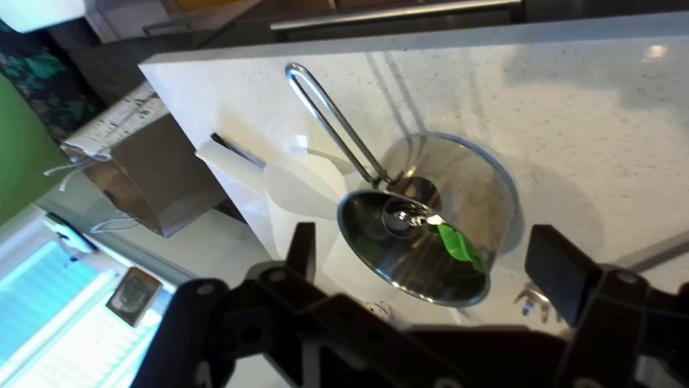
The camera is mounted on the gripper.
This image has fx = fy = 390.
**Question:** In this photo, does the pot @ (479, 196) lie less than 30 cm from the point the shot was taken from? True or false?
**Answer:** False

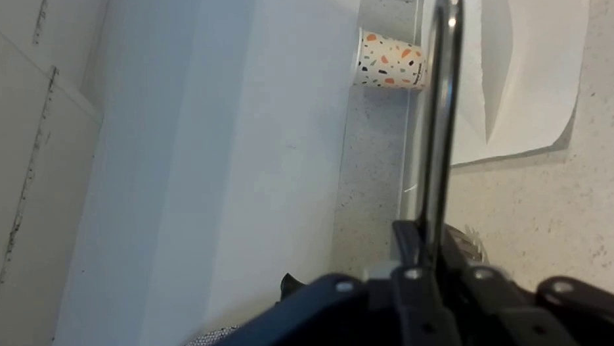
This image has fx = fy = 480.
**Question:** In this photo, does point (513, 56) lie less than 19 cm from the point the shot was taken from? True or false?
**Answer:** False

